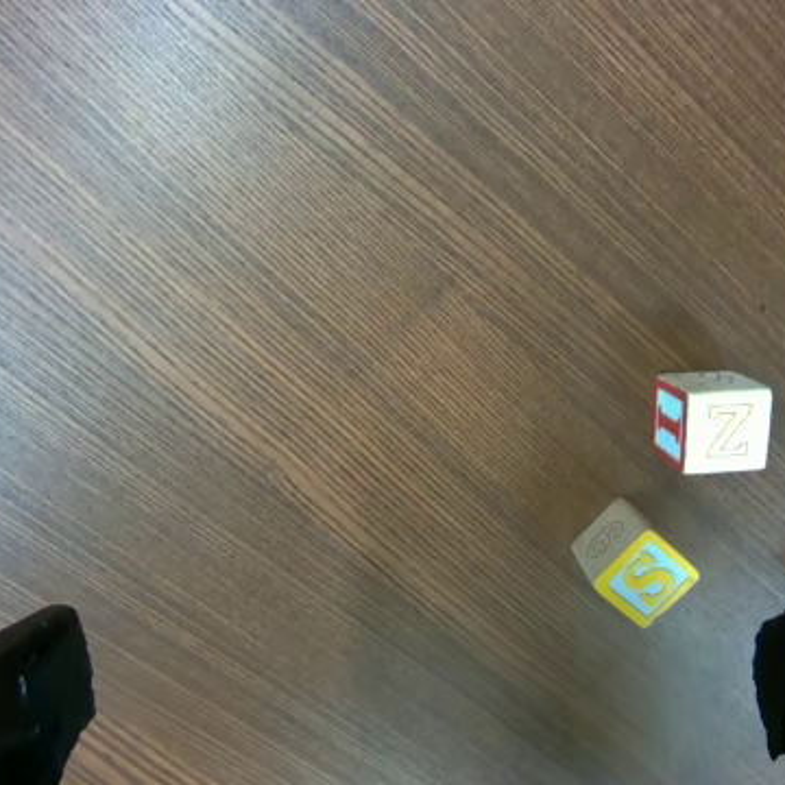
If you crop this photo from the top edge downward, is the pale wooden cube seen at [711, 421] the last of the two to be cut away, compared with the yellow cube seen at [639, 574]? no
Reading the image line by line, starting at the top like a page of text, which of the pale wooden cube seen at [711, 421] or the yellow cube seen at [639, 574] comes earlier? the pale wooden cube
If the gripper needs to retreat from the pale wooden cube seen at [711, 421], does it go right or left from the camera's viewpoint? left
